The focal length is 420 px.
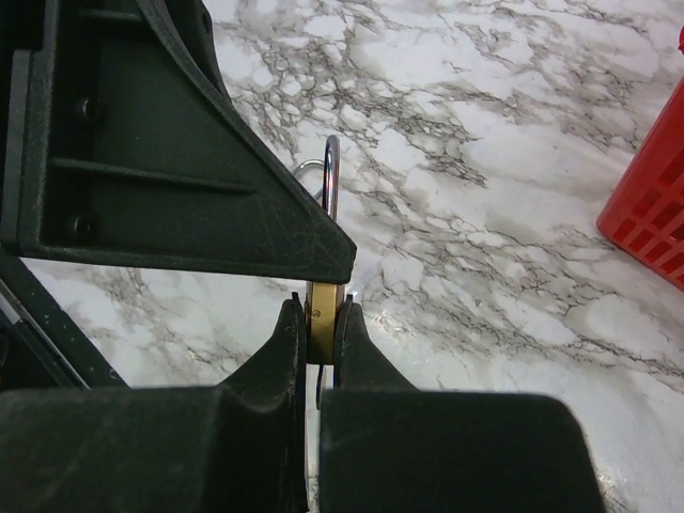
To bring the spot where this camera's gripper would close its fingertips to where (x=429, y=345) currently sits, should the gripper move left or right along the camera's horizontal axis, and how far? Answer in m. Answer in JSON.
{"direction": "right", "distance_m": 0.082}

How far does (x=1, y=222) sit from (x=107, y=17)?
58 mm

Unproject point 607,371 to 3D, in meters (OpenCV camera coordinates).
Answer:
(0.218, 0.093, 0.345)

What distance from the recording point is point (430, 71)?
475 mm

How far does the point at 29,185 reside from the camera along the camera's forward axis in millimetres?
100

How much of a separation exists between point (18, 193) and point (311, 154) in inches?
14.95

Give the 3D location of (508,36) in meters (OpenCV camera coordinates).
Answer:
(0.186, -0.253, 0.473)

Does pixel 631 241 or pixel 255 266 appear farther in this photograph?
pixel 631 241

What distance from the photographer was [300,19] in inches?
21.06

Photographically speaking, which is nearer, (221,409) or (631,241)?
(221,409)

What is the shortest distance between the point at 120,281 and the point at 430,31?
45.5cm

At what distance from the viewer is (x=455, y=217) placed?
41.1cm

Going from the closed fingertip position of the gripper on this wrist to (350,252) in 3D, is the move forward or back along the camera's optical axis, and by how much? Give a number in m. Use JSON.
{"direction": "back", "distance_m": 0.025}

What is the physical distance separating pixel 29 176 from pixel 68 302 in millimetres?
423

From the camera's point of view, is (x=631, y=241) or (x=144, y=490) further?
(x=631, y=241)

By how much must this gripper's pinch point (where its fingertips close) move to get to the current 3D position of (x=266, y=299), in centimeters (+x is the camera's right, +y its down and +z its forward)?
(-7.1, 2.1, 26.7)

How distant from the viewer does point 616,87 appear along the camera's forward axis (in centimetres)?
43.0

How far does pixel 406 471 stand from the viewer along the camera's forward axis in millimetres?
30

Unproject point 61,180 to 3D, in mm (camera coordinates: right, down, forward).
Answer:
(-71, -20, 103)

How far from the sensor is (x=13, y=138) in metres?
0.099

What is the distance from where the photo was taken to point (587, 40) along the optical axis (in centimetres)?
45.5

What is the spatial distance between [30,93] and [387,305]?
32.7 centimetres

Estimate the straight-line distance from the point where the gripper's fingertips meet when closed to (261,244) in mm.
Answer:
41

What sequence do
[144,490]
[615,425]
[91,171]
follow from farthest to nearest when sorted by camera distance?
[615,425] > [91,171] > [144,490]

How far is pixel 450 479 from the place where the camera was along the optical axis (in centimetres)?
3.0

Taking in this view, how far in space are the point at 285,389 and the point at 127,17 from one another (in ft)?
0.338

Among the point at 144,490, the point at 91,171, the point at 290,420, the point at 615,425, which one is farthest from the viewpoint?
the point at 615,425
